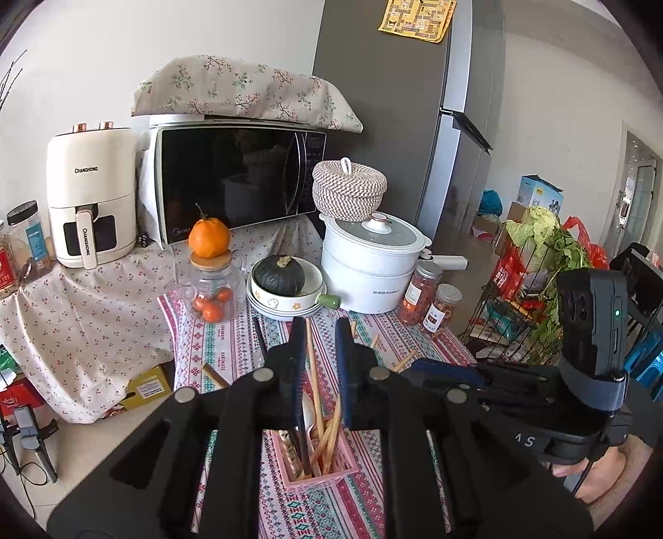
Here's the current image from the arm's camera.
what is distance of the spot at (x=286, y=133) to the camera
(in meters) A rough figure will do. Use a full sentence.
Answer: Seen from the camera, the spot at (x=286, y=133) lies at a depth of 0.56 m.
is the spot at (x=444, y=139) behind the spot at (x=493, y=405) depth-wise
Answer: yep
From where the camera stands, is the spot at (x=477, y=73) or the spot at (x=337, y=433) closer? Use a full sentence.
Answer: When the spot at (x=477, y=73) and the spot at (x=337, y=433) are compared by distance to the camera, the closer is the spot at (x=337, y=433).
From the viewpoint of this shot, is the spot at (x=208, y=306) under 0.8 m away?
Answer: yep
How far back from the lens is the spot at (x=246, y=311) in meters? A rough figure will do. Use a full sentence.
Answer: The camera depth at the spot at (x=246, y=311) is 0.51 m.
